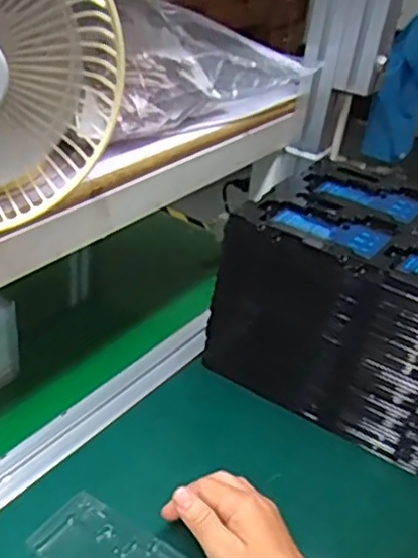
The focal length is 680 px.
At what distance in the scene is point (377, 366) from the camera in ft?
2.004

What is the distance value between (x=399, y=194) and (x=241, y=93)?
194 millimetres

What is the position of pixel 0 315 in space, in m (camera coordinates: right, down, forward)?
(-0.197, 0.035, 0.628)

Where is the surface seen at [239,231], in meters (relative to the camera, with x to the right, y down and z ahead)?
(0.027, -0.043, 0.639)

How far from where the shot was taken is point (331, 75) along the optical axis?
2.514 ft

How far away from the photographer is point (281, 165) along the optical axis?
0.831m

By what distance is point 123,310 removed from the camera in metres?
1.137

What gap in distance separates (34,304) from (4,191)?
0.657 meters

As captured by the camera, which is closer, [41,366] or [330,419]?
[330,419]

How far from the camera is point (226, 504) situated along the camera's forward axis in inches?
19.19

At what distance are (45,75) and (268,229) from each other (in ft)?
0.807

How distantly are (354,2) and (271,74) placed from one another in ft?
0.357

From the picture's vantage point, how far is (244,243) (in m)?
0.639

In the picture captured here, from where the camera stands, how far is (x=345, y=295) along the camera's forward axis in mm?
601

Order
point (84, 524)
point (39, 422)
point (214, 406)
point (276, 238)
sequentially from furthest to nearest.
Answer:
point (39, 422) → point (214, 406) → point (276, 238) → point (84, 524)

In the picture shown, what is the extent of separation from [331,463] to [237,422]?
0.322 ft

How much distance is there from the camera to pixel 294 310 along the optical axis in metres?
0.635

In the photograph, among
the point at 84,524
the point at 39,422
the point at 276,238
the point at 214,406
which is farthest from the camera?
the point at 39,422

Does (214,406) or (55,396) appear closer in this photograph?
(214,406)

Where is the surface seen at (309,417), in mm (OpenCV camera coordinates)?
(99, 138, 670)

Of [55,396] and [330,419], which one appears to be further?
[55,396]

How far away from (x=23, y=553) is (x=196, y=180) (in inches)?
14.88

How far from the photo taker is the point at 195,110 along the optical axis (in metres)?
0.679
